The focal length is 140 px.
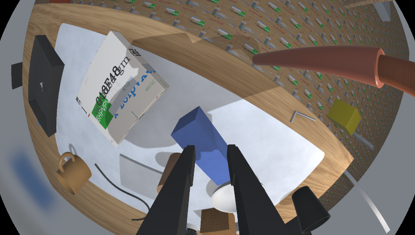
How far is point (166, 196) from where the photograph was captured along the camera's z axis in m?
0.064

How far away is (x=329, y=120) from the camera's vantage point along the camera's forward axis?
1156 millimetres

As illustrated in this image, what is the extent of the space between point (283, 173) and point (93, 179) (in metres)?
0.455

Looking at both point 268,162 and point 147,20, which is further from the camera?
point 268,162

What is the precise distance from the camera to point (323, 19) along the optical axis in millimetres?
759

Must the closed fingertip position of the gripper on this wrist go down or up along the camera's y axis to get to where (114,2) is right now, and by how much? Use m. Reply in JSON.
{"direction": "up", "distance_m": 1.136}

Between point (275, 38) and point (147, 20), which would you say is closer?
point (147, 20)

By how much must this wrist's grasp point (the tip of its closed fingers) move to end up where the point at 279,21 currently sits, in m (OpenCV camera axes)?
(0.601, -0.834, 0.727)

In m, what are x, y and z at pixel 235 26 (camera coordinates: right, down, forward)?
(0.215, -0.703, 0.899)

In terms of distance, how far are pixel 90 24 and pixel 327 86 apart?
5.565 ft

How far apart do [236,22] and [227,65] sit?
40.07 inches

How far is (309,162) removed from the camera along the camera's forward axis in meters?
0.204

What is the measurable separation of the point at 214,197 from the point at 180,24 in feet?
3.724

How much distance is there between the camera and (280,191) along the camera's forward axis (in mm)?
234

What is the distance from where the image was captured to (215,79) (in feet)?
0.524

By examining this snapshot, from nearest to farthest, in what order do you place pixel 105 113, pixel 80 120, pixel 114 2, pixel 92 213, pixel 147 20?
pixel 147 20 < pixel 105 113 < pixel 80 120 < pixel 92 213 < pixel 114 2

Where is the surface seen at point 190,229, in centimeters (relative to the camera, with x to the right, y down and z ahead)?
(-4.3, 29.7, 27.8)

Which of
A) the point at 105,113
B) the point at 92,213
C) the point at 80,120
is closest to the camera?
the point at 105,113

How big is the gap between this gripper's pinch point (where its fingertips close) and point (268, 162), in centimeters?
13.7

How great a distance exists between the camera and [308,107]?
3.652 ft

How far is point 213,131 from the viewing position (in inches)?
6.57

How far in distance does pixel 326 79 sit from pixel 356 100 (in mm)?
769

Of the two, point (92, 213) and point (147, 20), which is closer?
point (147, 20)

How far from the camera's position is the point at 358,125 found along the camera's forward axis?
45.55 inches

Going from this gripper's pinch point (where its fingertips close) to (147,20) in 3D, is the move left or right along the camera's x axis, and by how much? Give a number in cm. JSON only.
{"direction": "left", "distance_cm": 7.9}

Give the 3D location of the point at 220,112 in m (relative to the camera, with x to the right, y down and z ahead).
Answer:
(0.016, -0.006, 0.174)

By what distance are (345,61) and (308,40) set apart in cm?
107.0
